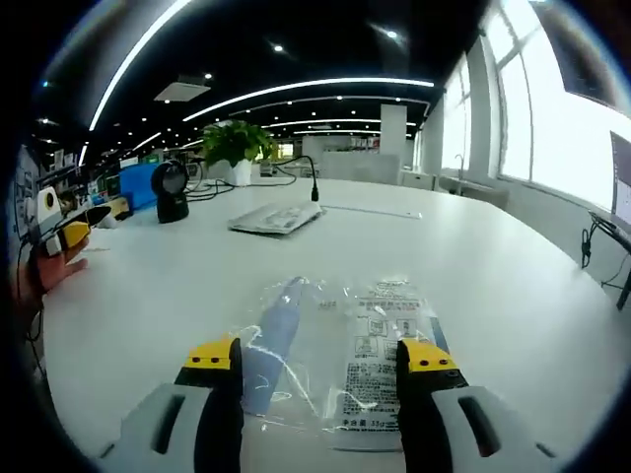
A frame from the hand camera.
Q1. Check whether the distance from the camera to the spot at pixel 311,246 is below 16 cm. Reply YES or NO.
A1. NO

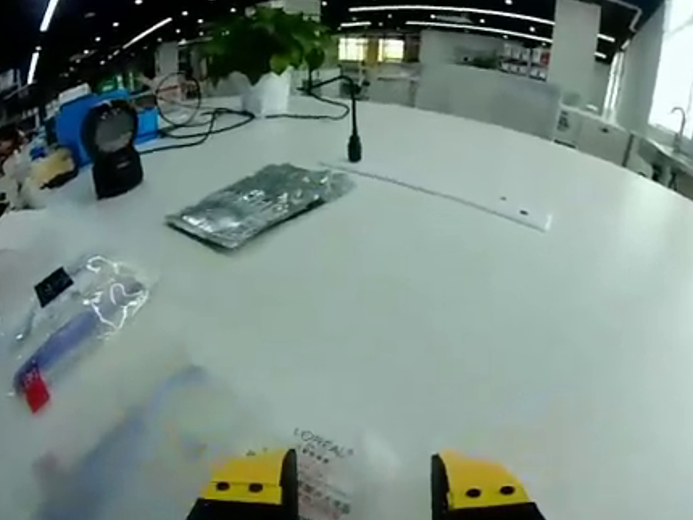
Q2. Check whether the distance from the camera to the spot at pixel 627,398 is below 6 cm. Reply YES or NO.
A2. NO

